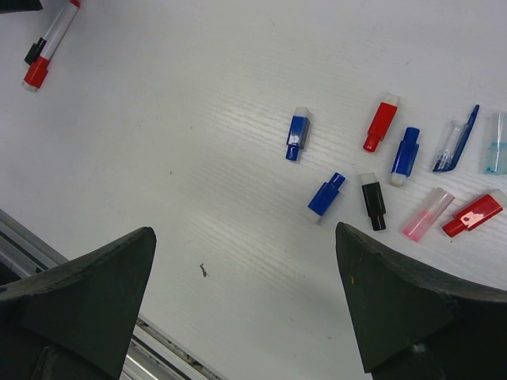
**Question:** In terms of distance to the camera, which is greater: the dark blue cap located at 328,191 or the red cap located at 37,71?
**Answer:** The red cap

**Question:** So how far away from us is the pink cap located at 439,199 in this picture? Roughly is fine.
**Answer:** Around 20cm

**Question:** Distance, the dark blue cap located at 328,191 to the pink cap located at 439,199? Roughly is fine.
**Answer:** Around 7cm

